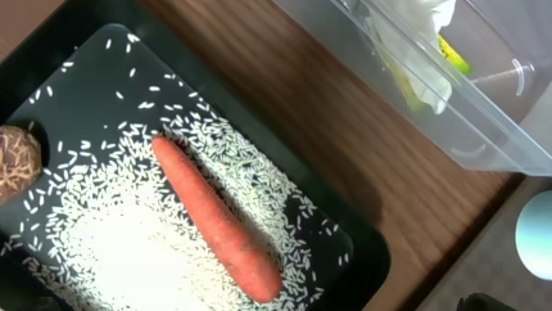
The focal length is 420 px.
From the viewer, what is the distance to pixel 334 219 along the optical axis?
0.32 metres

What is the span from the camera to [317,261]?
0.31 metres

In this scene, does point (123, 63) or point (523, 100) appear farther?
point (523, 100)

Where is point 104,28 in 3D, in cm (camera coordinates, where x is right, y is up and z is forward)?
(-11.9, 8.7, 28.6)

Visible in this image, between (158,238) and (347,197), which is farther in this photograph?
(347,197)

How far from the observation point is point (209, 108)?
30.0cm

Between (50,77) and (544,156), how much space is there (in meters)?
0.32

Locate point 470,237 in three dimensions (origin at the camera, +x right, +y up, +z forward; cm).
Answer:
(16.1, -6.8, 34.9)

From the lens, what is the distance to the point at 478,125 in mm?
270

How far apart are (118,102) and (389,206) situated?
0.22 metres

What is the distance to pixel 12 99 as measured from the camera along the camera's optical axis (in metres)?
0.26

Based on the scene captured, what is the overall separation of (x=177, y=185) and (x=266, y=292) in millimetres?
94

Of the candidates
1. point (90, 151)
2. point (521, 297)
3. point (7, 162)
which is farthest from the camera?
point (521, 297)

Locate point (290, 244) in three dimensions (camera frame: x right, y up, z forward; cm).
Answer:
(1.1, -6.7, 30.9)

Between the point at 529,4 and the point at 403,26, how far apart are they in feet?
0.50

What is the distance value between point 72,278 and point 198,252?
0.282 ft

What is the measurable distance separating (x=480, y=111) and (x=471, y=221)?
0.14m

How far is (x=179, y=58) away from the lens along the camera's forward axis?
283mm

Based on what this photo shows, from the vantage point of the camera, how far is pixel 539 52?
35.0 centimetres

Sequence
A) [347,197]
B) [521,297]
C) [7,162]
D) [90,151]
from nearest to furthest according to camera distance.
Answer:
[7,162] < [90,151] < [347,197] < [521,297]

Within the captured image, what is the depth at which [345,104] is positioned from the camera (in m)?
0.33

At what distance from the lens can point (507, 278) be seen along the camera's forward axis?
35.0 cm

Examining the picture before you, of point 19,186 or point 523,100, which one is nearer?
point 19,186
